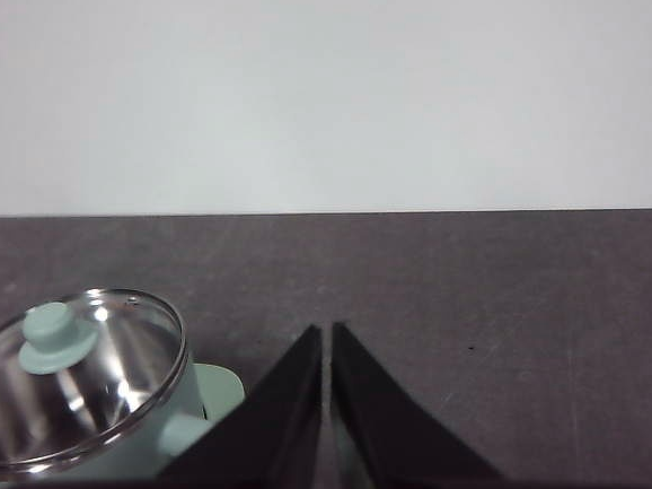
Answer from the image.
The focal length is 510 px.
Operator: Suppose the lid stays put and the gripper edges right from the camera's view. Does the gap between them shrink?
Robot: no
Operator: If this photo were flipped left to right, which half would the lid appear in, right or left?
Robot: right
